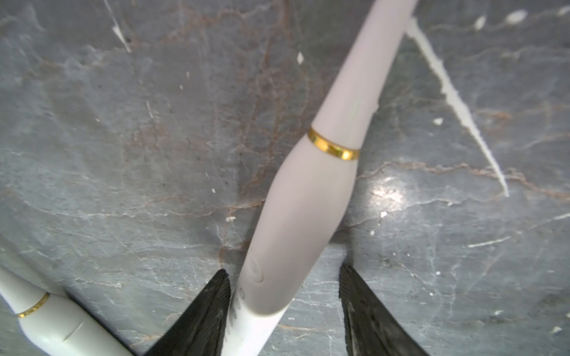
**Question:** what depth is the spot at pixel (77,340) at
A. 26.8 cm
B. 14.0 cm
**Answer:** B. 14.0 cm

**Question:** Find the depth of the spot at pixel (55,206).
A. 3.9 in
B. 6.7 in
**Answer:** A. 3.9 in

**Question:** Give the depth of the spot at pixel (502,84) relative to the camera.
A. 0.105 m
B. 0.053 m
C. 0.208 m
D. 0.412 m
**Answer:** B. 0.053 m

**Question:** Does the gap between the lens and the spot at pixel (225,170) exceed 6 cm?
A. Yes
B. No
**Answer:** A. Yes

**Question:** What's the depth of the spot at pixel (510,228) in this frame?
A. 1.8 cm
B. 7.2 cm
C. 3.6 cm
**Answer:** B. 7.2 cm

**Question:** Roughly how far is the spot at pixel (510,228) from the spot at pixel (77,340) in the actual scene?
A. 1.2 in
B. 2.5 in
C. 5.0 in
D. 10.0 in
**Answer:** D. 10.0 in

